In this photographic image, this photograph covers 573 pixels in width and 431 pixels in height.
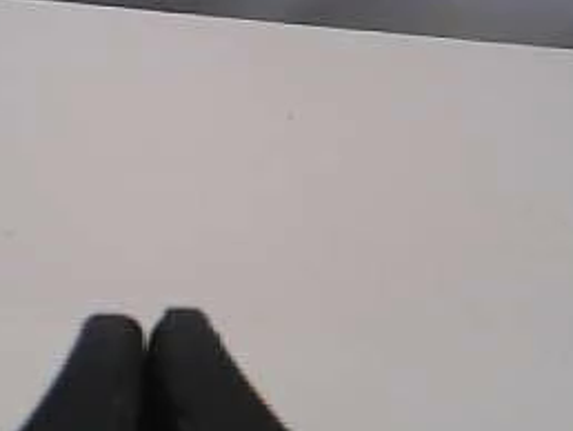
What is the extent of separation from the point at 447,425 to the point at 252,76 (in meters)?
0.277

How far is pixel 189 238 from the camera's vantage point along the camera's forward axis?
48.6cm

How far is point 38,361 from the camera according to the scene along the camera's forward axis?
0.406m

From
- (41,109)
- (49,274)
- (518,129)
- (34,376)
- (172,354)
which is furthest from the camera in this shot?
(518,129)

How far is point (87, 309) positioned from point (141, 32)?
27.4 cm

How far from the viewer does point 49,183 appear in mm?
507

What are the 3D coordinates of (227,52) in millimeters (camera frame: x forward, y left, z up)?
(655, 35, 98)

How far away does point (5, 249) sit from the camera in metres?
0.459

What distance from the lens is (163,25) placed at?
2.221 feet

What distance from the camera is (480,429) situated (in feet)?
1.361

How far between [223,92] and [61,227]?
164 millimetres

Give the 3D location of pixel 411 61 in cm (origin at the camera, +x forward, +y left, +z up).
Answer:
(68.0, -7.6, 9.5)

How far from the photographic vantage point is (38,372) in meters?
0.401

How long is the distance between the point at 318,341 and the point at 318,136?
0.167m

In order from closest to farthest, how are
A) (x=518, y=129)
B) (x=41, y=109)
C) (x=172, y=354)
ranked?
1. (x=172, y=354)
2. (x=41, y=109)
3. (x=518, y=129)

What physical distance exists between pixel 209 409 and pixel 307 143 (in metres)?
0.483

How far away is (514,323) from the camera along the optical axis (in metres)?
0.471

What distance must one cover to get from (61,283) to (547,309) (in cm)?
20.3

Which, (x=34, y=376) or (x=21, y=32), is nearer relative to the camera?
(x=34, y=376)

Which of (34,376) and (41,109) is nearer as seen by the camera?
(34,376)

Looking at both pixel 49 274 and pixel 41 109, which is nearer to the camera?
pixel 49 274

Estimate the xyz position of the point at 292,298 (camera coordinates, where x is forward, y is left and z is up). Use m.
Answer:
(0.461, -0.002, -0.034)

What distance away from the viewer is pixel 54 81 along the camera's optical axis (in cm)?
59.5
